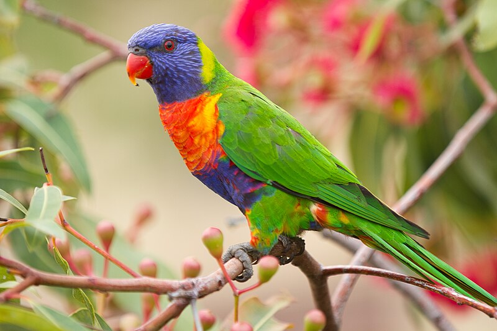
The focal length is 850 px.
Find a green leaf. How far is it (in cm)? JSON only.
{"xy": [50, 131], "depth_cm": 55.4}
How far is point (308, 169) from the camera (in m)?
0.467
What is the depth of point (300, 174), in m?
0.465
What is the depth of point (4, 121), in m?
0.589
